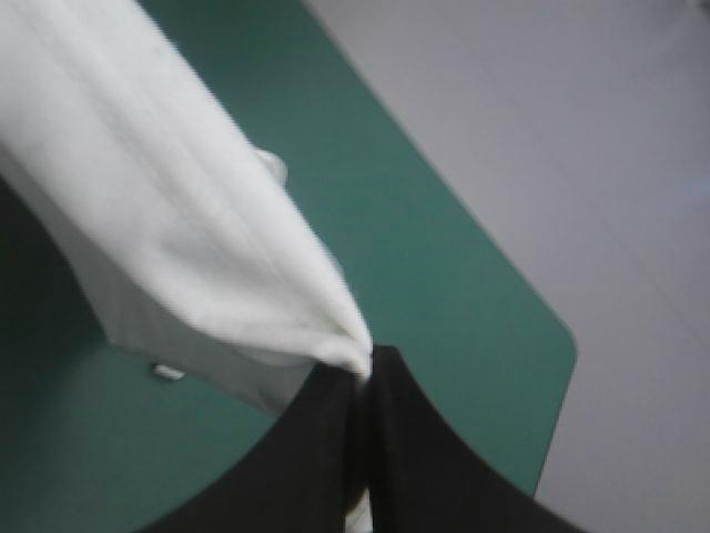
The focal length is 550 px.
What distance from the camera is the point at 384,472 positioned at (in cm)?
7.9

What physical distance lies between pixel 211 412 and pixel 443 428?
387 millimetres

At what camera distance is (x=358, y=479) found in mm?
110

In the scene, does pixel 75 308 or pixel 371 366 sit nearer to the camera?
pixel 371 366

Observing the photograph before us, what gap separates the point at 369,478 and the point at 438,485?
0.121 ft

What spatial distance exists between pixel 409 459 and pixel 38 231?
0.401m

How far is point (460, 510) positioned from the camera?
63 millimetres

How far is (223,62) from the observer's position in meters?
0.545

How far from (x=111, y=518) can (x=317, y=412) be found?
365 millimetres

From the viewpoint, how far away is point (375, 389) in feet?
0.325

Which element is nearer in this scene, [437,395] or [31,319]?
[31,319]

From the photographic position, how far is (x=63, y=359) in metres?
0.384

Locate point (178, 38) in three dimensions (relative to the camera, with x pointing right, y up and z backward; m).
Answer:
(-0.166, 0.191, -0.522)

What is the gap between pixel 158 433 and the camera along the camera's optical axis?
1.345ft

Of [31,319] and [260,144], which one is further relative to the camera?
[260,144]

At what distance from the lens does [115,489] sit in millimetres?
383

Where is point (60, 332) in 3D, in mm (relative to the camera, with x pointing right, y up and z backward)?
(-206, -64, -388)
